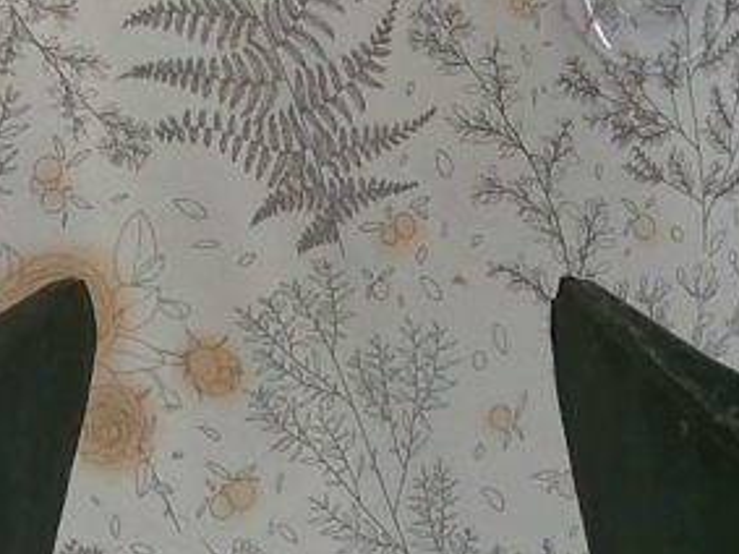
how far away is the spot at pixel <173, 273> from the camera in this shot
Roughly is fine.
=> 35 centimeters
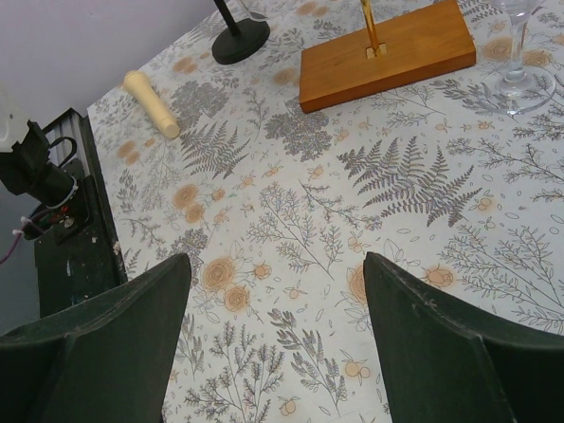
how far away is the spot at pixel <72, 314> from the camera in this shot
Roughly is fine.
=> 8 centimeters
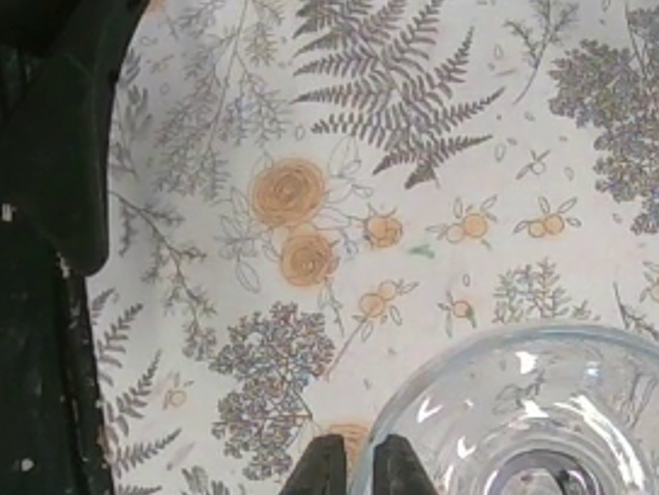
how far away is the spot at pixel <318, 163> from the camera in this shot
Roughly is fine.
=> 49 centimeters
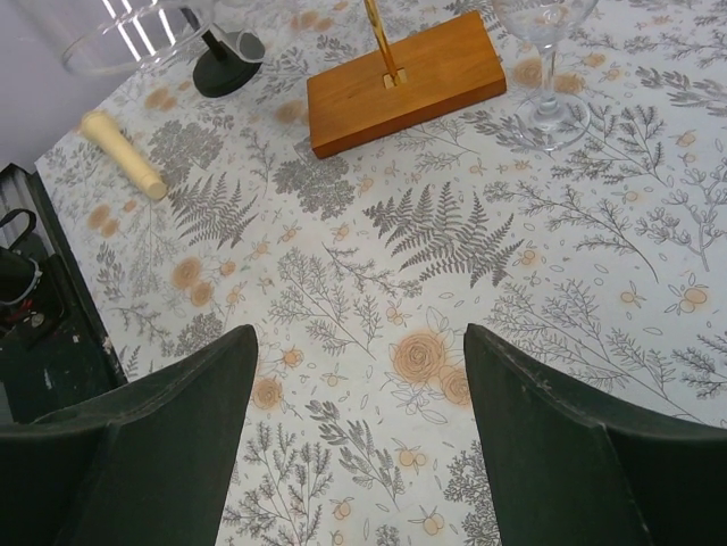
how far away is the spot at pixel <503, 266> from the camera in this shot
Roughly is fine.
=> 37 centimeters
